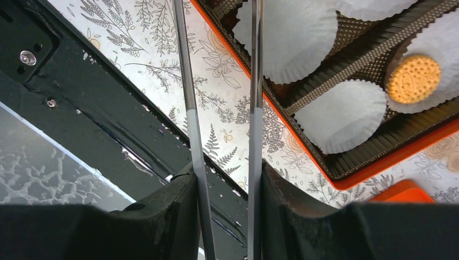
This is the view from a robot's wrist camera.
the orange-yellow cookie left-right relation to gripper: right
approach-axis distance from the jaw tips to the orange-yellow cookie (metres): 0.106
